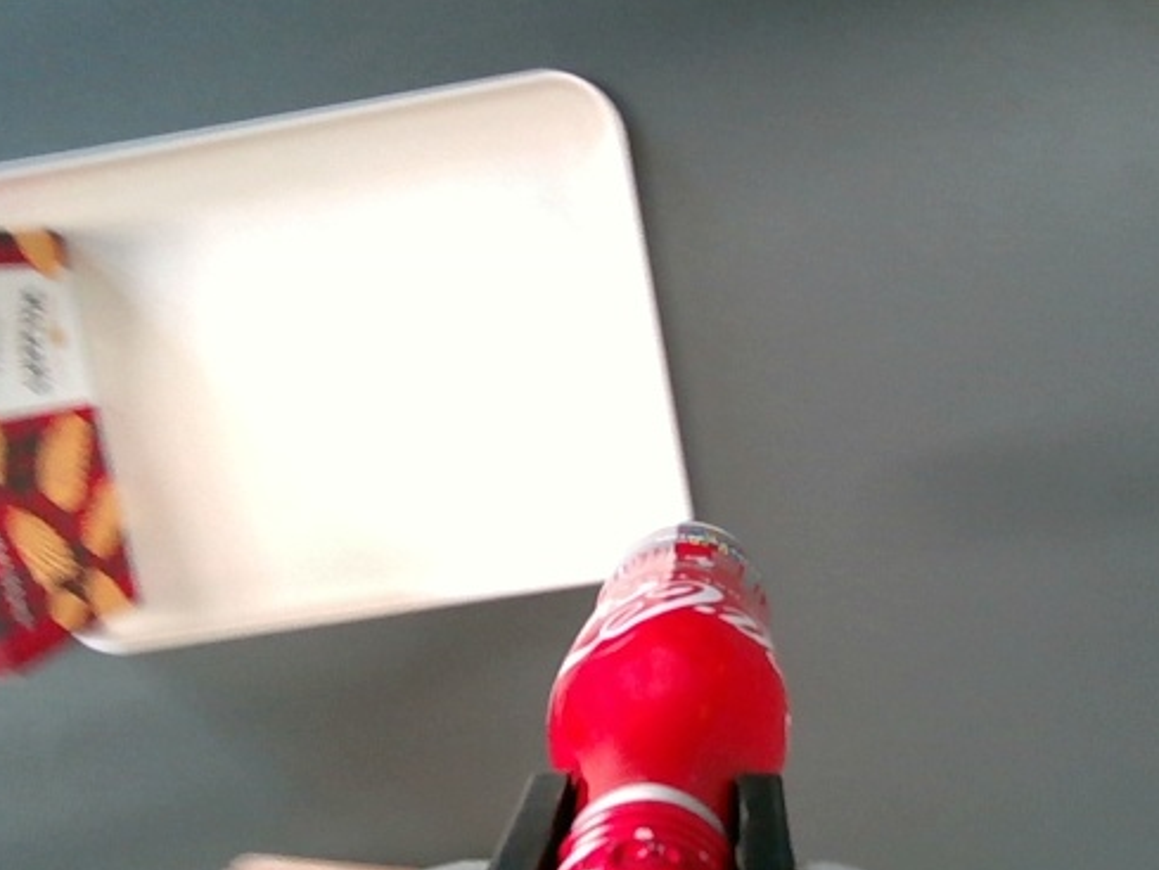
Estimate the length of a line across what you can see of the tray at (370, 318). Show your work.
Physical size ≈ 30.8 cm
Edge pixels: (100, 408), (655, 310)
Apparent size = sqrt((655 - 100)^2 + (408 - 310)^2) = 564 px
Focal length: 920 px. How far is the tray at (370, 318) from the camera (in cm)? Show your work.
Distance = focal length * physical size / apparent size = 920 * 30.8 / 564 = 50.2 cm
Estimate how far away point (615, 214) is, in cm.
46.8
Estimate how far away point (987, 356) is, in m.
0.49
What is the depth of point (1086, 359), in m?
0.49
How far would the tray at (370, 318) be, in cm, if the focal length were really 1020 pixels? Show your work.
Distance = focal length * physical size / apparent size = 1020 * 30.8 / 564 = 55.7 cm
